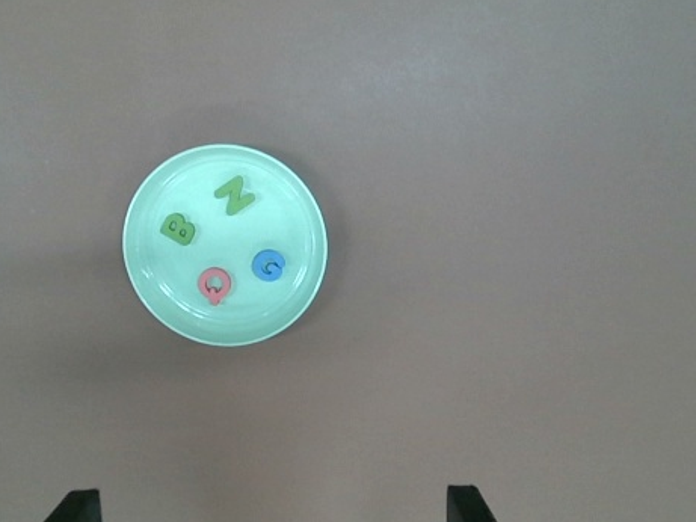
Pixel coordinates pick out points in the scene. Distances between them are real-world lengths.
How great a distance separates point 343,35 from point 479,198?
203mm

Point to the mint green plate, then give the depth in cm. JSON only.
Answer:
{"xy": [287, 211], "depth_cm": 57.7}

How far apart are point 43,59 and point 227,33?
178 mm

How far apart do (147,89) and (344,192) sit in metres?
0.214

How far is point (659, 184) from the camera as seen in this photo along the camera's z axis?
1.942 feet

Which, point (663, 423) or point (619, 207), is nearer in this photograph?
point (619, 207)

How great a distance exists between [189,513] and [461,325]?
36.9 centimetres

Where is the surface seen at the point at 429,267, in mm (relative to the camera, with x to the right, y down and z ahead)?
(82, 8, 598)

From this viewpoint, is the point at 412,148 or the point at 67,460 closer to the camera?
the point at 412,148

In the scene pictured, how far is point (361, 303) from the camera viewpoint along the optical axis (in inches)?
23.71

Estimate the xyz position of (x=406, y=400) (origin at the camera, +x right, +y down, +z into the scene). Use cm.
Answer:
(6.2, 15.0, 62.4)

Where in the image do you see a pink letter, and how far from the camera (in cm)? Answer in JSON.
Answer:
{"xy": [215, 287], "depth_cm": 58.5}

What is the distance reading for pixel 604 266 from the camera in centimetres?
60.5

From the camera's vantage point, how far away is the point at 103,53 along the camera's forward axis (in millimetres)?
545

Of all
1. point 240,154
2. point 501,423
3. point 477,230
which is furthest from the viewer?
point 501,423

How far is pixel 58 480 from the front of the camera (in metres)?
0.625

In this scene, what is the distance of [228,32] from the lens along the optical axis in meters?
0.547

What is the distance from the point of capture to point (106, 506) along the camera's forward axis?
63.3cm

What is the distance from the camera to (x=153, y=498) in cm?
63.3
